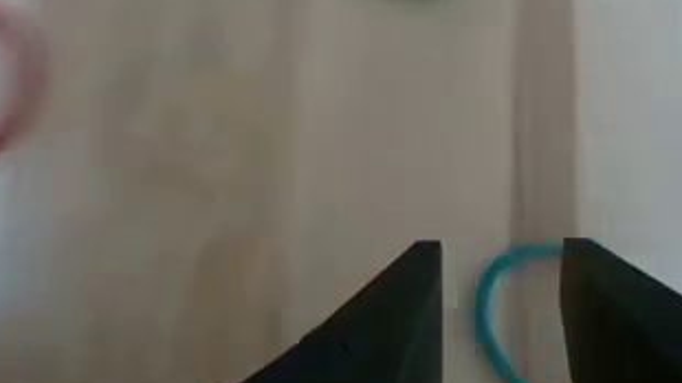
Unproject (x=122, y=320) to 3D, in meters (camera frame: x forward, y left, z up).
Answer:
(0.127, 0.036, -0.021)

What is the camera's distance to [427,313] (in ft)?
0.269

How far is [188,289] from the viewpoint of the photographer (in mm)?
129

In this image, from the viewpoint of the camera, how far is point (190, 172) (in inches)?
5.18

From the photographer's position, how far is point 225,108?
134 millimetres

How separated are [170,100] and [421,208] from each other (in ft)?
0.165

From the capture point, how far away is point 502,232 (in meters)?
0.142

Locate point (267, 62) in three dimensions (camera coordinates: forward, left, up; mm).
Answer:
(136, 13, 24)

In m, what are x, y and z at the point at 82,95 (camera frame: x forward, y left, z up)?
(0.130, 0.044, 0.017)

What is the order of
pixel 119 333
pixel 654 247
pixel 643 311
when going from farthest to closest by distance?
pixel 654 247 → pixel 119 333 → pixel 643 311

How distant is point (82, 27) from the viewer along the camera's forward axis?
13.1 cm

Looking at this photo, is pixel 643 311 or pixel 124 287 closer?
pixel 643 311

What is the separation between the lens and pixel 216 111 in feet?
0.439

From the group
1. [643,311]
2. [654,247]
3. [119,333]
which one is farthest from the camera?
[654,247]

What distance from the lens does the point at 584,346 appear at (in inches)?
3.60

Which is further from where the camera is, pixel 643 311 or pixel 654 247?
pixel 654 247

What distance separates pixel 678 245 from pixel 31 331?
12.7 centimetres

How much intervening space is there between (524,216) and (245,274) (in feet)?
0.184

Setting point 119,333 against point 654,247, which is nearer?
point 119,333

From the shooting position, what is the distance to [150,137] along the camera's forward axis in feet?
0.430

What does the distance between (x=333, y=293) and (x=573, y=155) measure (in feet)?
0.192

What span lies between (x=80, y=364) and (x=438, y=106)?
7.8cm
